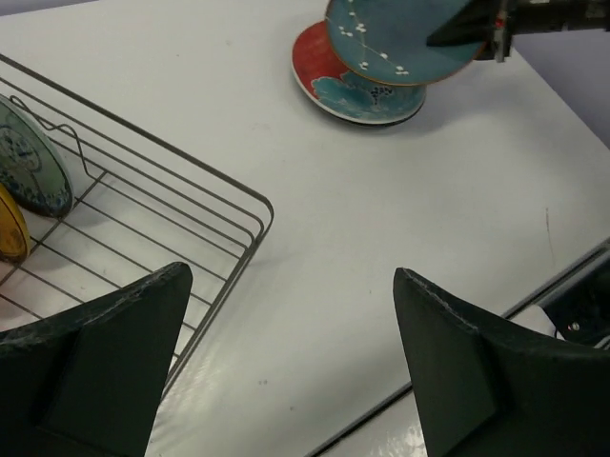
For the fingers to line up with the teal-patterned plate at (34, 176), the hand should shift 265 millimeters left.
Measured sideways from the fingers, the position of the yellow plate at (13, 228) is 272 millimeters left.
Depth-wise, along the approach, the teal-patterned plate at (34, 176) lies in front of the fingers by 193 millimeters.
